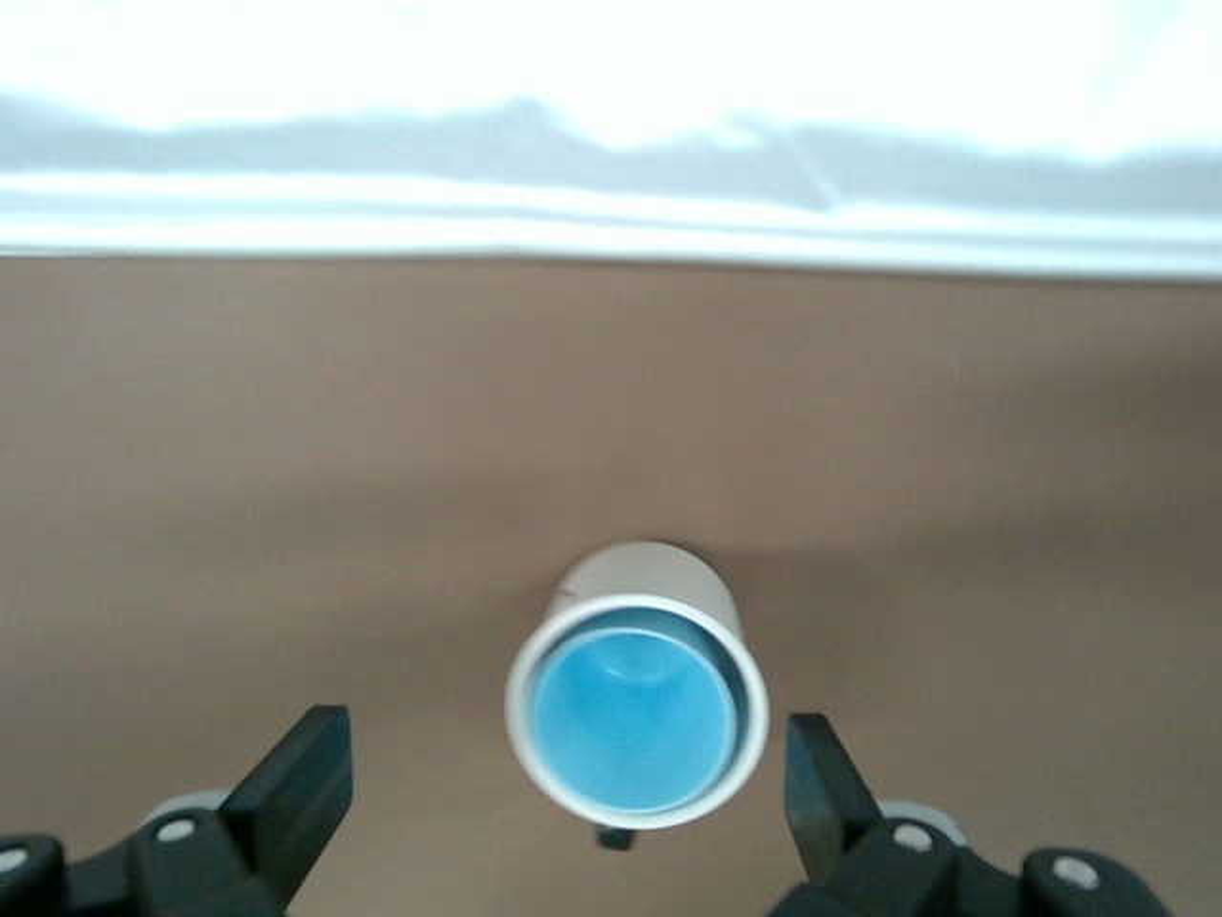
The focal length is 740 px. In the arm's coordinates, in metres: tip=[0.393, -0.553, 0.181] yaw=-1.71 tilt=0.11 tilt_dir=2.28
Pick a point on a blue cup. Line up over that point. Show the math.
Blue cup: at (634, 723)
Where the gripper would land: (608, 593)
Gap right in the image ≈ 0.008 m
Gap up in the image ≈ -0.062 m
Image right, in the arm's axes = (cos(yaw), sin(yaw)) = (cos(-1.71), sin(-1.71)) = (-0.139, -0.990)
Image up, in the arm's axes = (-sin(yaw), cos(yaw)) = (0.990, -0.139)
Move = gap right × image right + gap up × image up = 0.008 × (-0.139, -0.990) + (-0.062) × (0.990, -0.139) = (-0.062, 0.001) m
New position = tip + move = (0.393, -0.553) + (-0.062, 0.001) = (0.331, -0.552) m
Distance to move = √((-0.062)² + 0.001²) = 0.062 m
Lined up to begin with (within 0.02 m)? 0.062 ≥ 0.02, so no
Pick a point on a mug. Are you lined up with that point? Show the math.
Mug: at (642, 575)
Where the gripper would land: (608, 593)
Gap right in the image ≈ 0.012 m
Gap up in the image ≈ 0.002 m
Image right, in the arm's axes = (cos(yaw), sin(yaw)) = (cos(-1.71), sin(-1.71)) = (-0.139, -0.990)
Image up, in the arm's axes = (-sin(yaw), cos(yaw)) = (0.990, -0.139)
Move = gap right × image right + gap up × image up = 0.012 × (-0.139, -0.990) + 0.002 × (0.990, -0.139) = (0.000, -0.012) m
New position = tip + move = (0.393, -0.553) + (0.000, -0.012) = (0.393, -0.565) m
Distance to move = √(0.000² + (-0.012)²) = 0.012 m
Lined up (within 0.02 m)? 0.012 < 0.02, so yes
